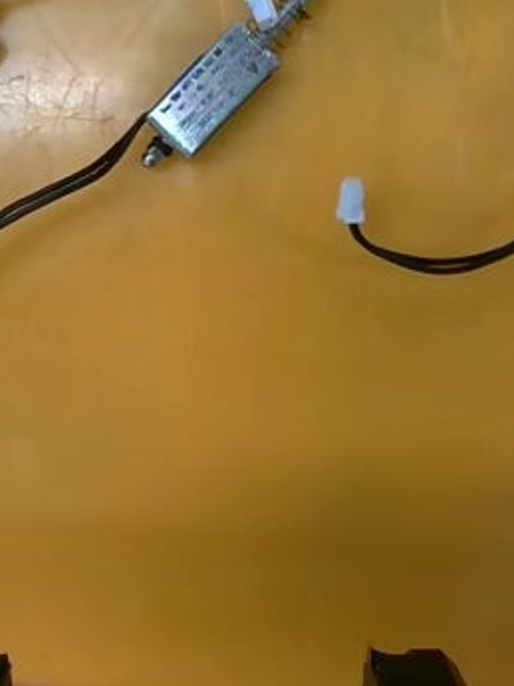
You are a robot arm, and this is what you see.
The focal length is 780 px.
| the surface at (330, 155) depth from viewpoint | 19.0 centimeters |
| the surface at (88, 655) camera depth | 22.0 centimeters |
| lens-to-surface at (264, 260) distance | 19.5 centimeters |
| distance the surface at (264, 260) to the surface at (88, 655) | 12.2 centimeters |
| the surface at (469, 205) depth from viewpoint | 19.4 centimeters |
| depth at the surface at (32, 191) | 18.8 centimeters |
| the surface at (147, 28) depth | 18.1 centimeters |
